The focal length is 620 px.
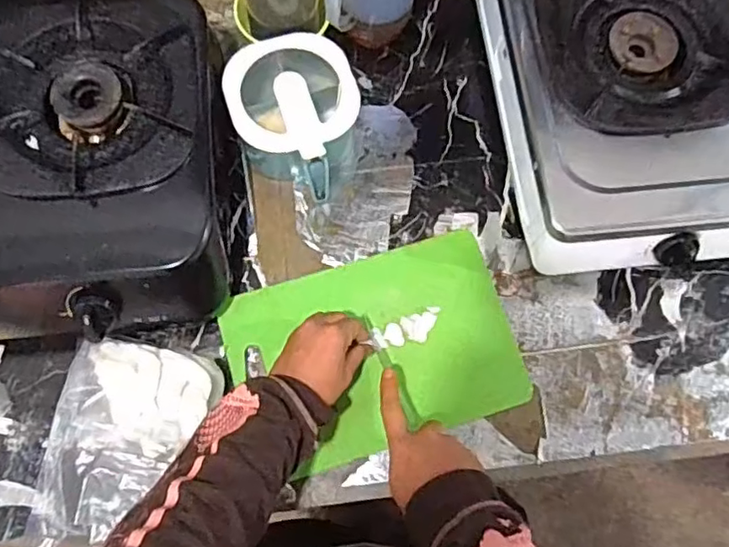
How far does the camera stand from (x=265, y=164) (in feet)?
2.391

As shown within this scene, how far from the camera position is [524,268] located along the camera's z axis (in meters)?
0.704

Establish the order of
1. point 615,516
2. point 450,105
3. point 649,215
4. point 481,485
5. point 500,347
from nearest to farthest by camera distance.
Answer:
point 481,485 < point 649,215 < point 500,347 < point 450,105 < point 615,516

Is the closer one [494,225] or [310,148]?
[310,148]

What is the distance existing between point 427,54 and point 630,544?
123.6 cm

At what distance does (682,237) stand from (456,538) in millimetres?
385

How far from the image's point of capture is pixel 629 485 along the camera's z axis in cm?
146.9

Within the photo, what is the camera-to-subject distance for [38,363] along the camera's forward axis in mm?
677

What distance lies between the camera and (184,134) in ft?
2.001

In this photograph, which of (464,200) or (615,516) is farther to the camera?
(615,516)

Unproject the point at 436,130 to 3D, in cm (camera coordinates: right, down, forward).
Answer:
(8.9, -17.6, 75.7)

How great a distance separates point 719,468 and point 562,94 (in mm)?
1255

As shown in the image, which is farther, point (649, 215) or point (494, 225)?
point (494, 225)

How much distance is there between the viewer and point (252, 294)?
0.679 meters

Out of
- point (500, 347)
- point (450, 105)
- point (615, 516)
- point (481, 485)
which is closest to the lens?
point (481, 485)

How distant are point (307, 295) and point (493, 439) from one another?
25.2 cm

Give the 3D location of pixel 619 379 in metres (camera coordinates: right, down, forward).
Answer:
(0.277, 0.115, 0.670)

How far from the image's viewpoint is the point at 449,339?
2.195 feet

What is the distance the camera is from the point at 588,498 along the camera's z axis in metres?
1.458

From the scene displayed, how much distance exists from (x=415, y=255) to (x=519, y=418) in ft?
0.687

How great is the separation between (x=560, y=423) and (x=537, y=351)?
0.261 feet

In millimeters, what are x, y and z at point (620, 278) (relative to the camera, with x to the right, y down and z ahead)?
(293, 5, 704)

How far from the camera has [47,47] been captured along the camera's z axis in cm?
64.2
